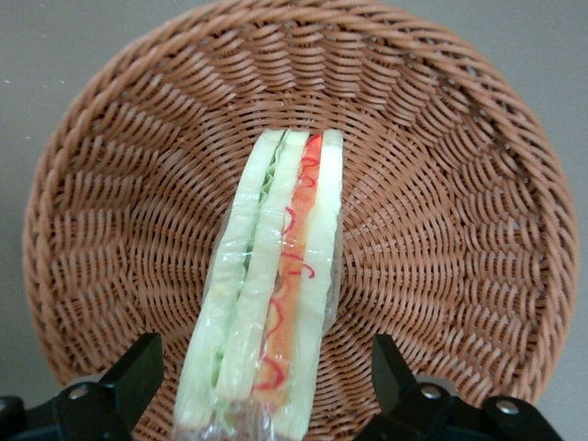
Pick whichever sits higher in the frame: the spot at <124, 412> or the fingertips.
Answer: the fingertips
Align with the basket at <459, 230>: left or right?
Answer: right
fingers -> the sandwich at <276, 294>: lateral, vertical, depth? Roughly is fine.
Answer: 0 centimeters right, 3 centimeters up, 2 centimeters back
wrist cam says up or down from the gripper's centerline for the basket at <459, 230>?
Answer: up
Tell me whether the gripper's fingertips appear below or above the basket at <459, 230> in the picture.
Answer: below
